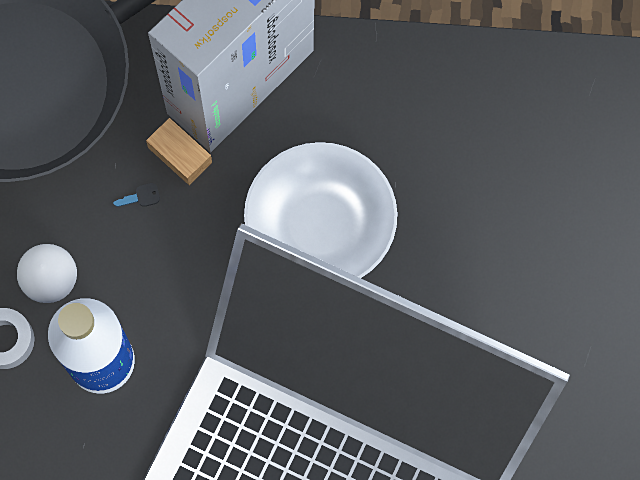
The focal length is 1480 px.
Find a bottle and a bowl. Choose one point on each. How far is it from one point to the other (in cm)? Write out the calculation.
Bottle: at (91, 345), depth ≈ 130.6 cm
Bowl: at (325, 205), depth ≈ 149.5 cm
Difference across the image ≈ 24.4 cm
Depth difference = 149.5 - 130.6 = 18.9 cm
Distance = sqrt(difference across the image^2 + depth difference^2) = sqrt(24.4^2 + 18.9^2) = 30.9 cm
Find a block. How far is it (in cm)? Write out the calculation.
Pixel: (179, 151)
Opposite edges: (156, 130), (201, 171)
Size in pixels = sqrt((201 - 156)^2 + (171 - 130)^2) = 61 px
Actual size ≈ 6.2 cm
Distance from the camera = focal length * actual size / size in pixels = 1480 * 6.2 / 61 = 150.4 cm
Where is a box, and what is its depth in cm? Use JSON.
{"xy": [227, 59], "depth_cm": 135.0}
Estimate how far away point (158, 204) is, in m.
1.497
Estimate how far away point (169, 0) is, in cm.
247.3
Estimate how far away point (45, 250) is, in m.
1.427
